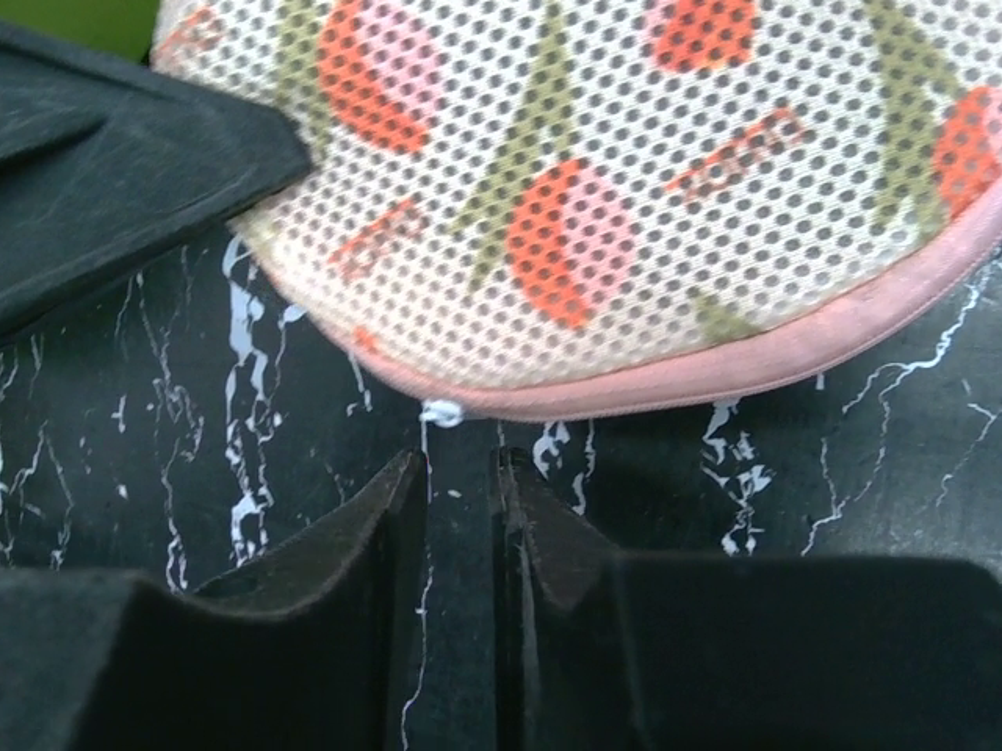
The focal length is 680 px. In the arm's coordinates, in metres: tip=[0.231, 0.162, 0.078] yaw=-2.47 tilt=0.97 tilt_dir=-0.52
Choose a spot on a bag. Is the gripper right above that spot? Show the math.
Bag: at (645, 199)
Going straight down, the gripper lands at: (561, 437)
Offset right in the picture ≈ 0.047 m
Offset up in the picture ≈ 0.048 m
Picture right, in the arm's axes = (cos(yaw), sin(yaw)) = (cos(-2.47), sin(-2.47)) = (-0.783, -0.622)
Picture up, in the arm's axes = (-sin(yaw), cos(yaw)) = (0.622, -0.783)
Move = offset right · picture right + offset up · picture up = 0.047 · (-0.783, -0.622) + 0.048 · (0.622, -0.783) = (-0.007, -0.067) m
Target = tip + move = (0.231, 0.162) + (-0.007, -0.067) = (0.224, 0.095) m
Length of the move = √((-0.007)² + (-0.067)²) = 0.067 m
Lined up (within 0.02 m)? 0.067 ≥ 0.02, so no
